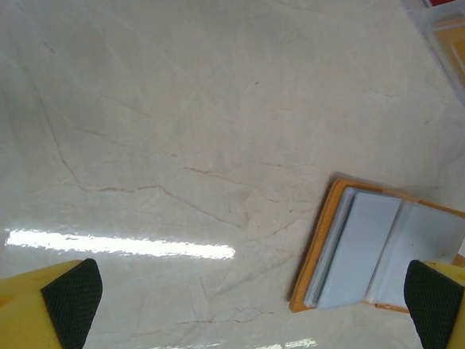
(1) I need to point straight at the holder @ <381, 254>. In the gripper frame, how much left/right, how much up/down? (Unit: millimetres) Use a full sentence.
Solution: Aligning the claw with the holder @ <381, 254> in gripper coordinates takes 110 millimeters right and 114 millimeters down.
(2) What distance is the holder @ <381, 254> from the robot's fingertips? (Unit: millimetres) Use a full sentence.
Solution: The straight-line distance between the gripper tips and the holder @ <381, 254> is 205 millimeters.
